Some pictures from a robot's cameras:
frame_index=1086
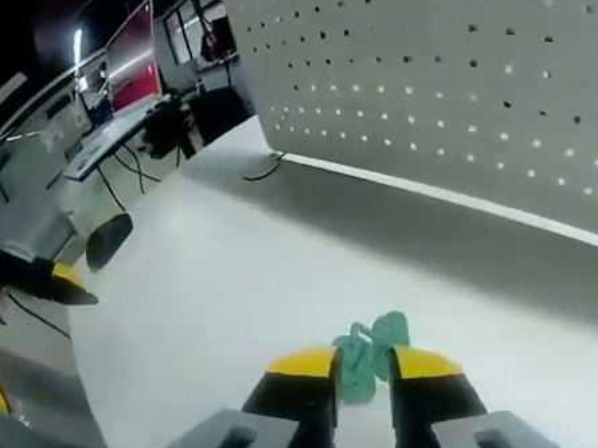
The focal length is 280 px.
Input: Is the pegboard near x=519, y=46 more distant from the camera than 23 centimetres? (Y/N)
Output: N
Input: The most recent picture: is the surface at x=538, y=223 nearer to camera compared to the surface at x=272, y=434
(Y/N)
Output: N
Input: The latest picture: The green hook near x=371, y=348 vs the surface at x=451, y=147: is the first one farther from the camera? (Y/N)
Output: N
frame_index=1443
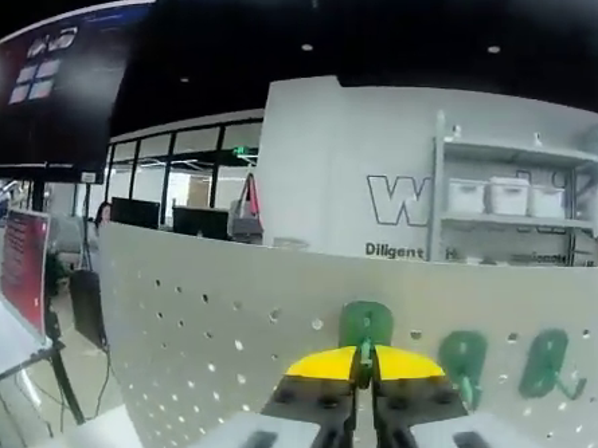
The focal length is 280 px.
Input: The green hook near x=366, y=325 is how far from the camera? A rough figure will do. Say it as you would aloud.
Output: thirteen centimetres
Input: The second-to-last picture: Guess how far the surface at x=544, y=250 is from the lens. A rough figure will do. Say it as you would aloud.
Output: sixteen centimetres
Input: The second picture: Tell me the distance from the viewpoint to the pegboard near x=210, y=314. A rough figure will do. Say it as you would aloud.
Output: seventeen centimetres
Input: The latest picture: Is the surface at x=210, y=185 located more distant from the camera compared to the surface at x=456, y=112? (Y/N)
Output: Y
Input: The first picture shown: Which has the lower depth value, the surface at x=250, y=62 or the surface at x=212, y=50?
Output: the surface at x=250, y=62
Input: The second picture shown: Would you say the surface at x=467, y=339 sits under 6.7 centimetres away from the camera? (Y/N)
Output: N
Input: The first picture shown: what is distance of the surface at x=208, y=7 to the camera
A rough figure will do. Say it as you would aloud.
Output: four hundred fifteen centimetres
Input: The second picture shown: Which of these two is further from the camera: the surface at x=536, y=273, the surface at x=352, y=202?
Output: the surface at x=352, y=202
